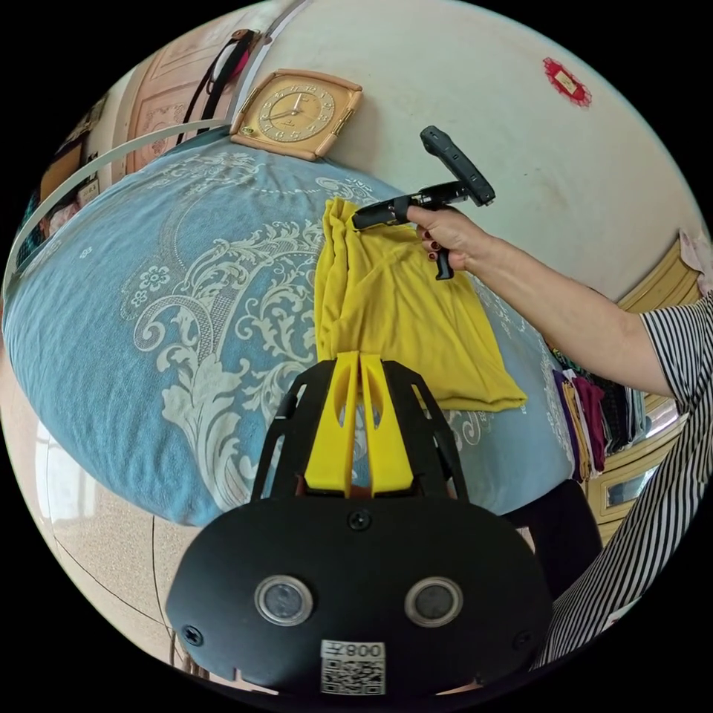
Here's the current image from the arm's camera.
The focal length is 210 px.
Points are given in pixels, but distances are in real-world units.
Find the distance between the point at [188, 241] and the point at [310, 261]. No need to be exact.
177 mm or so.
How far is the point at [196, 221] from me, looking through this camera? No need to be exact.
The depth is 211 mm.
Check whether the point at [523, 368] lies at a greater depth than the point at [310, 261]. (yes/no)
yes
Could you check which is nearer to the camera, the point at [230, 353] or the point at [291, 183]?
The point at [230, 353] is closest.
